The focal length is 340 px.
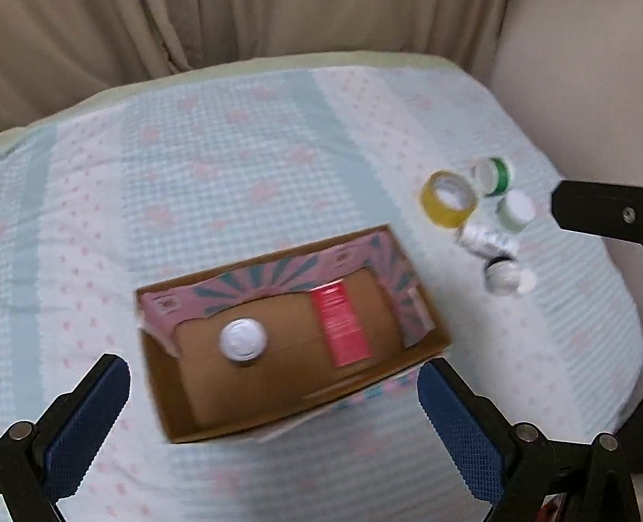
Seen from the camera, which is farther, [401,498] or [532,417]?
[532,417]

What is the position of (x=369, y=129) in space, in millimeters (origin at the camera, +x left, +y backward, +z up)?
(-103, -655, 264)

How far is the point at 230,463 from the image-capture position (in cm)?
34.3

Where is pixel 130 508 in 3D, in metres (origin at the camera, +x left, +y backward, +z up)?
(0.220, -0.287, -0.306)

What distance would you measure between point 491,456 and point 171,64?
0.922 metres

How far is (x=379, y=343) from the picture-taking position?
441 mm

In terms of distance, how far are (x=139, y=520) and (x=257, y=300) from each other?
33.6 cm

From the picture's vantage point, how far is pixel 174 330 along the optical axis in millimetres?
410

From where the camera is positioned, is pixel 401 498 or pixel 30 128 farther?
pixel 30 128

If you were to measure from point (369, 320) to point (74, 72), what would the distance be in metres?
0.836

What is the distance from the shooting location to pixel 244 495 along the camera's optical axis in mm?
325

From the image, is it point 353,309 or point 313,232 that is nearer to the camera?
point 353,309

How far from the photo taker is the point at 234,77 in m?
0.694

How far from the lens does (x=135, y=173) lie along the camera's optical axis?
535 millimetres

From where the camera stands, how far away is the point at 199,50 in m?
0.736

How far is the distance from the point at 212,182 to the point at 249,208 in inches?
3.35

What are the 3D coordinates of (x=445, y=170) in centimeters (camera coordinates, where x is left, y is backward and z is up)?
(-24.8, -63.1, 17.7)

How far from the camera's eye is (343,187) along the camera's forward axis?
1.876 feet

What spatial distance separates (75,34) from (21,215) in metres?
0.441

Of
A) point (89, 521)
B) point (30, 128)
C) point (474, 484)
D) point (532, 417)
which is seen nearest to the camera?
point (474, 484)

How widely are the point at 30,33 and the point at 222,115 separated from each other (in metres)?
0.524

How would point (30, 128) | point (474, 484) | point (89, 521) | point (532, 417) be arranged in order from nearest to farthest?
point (474, 484) → point (89, 521) → point (532, 417) → point (30, 128)

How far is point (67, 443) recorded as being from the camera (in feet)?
0.191
